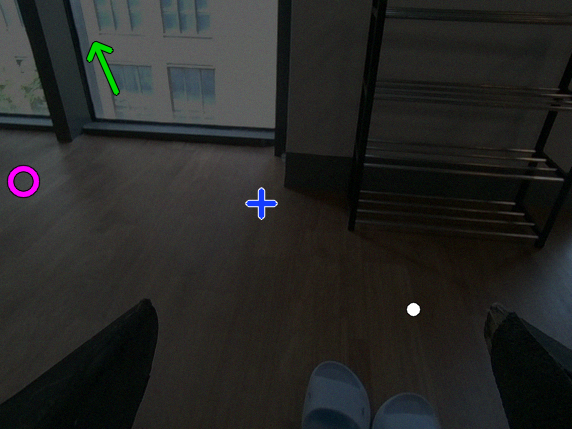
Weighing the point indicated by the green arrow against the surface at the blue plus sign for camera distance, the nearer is the surface at the blue plus sign.
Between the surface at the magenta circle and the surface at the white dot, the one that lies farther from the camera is the surface at the magenta circle.
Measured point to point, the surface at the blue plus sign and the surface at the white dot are 21.3 inches apart.
